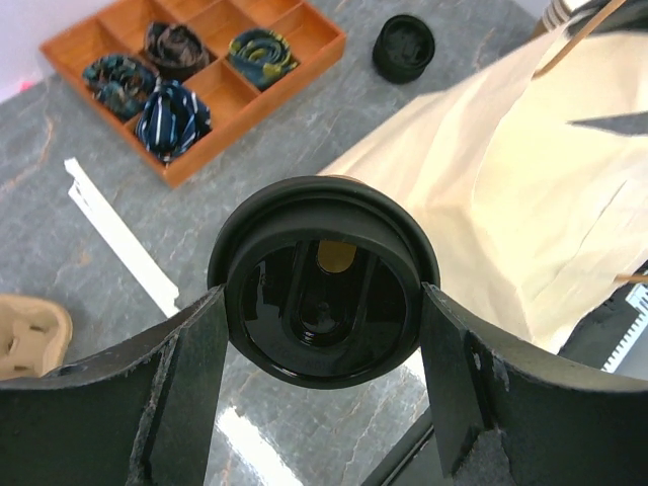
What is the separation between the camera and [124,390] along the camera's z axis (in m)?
0.07

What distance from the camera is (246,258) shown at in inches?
5.21

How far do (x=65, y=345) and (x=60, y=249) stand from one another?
5.60 inches

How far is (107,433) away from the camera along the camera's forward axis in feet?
0.21

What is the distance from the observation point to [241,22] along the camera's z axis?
0.61m

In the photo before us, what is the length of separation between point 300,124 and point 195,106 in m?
0.15

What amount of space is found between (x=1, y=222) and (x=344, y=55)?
0.55 m

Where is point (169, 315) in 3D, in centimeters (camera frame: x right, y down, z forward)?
(-20.0, 8.8, 49.2)

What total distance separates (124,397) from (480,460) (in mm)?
76

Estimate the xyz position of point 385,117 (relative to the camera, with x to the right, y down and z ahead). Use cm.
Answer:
(8.7, -19.8, 62.1)

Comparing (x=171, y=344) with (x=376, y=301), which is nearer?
(x=171, y=344)

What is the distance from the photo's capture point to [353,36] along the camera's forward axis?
66.4cm

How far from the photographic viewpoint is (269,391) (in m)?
0.48

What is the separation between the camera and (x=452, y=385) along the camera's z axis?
0.355 ft

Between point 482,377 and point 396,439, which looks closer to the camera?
point 482,377

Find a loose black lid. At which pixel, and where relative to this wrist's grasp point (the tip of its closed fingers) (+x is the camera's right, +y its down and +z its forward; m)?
[403,46], offset (0.116, -0.327, 0.464)

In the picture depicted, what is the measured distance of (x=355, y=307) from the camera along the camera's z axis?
0.14m

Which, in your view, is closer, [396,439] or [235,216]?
[235,216]
